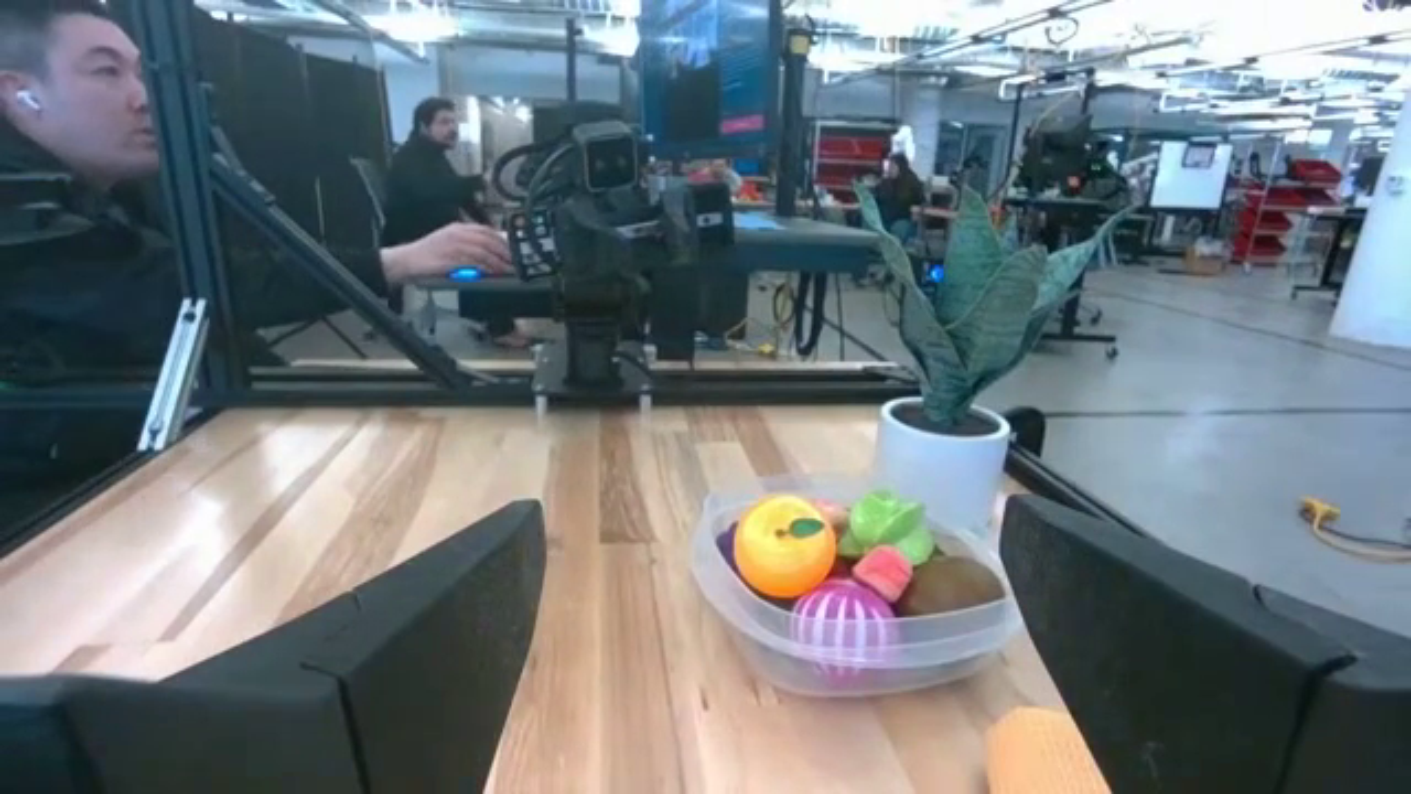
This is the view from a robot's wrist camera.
Considering the gripper fingers open to 26 mm, is the toy orange near (785, 541) too wide to fit between them? Write 1 for yes and 0 for no.
Answer: 1
So if the toy orange near (785, 541) were to go to where the fruit near (845, 620) is, what's that move in the camera's left/right, up/down and forward/back? Give it in millimetres.
Answer: right: 25 mm; down: 32 mm; back: 26 mm
